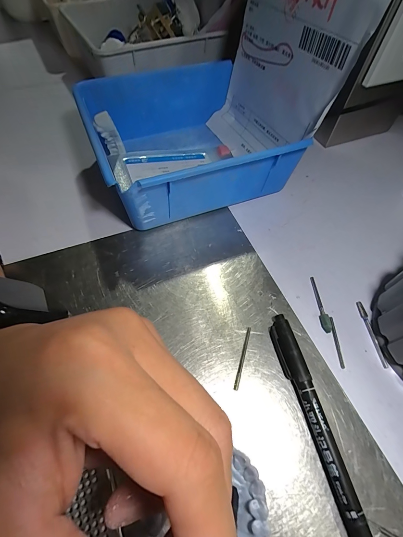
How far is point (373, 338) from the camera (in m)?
0.20
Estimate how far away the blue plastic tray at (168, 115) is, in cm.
25.8
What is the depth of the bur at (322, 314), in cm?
21.0
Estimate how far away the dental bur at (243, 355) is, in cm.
18.6
